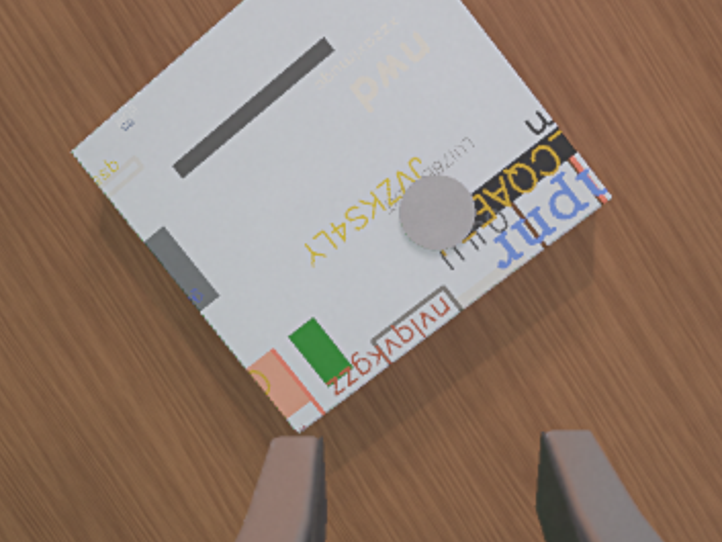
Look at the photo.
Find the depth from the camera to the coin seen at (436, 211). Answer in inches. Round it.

10 in

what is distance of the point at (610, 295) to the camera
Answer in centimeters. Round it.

28 cm

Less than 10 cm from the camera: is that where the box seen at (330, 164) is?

nope

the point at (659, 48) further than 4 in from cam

yep

